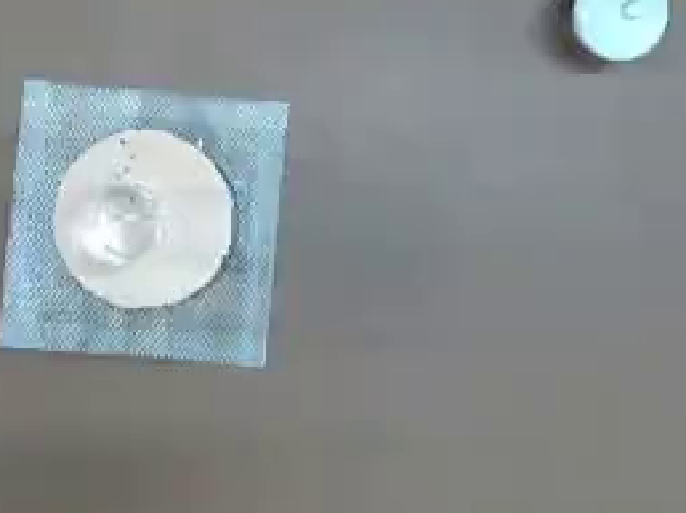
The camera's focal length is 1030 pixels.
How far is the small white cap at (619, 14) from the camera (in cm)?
55.8
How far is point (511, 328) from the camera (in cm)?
59.8
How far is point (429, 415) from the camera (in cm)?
60.2
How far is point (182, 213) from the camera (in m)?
0.475
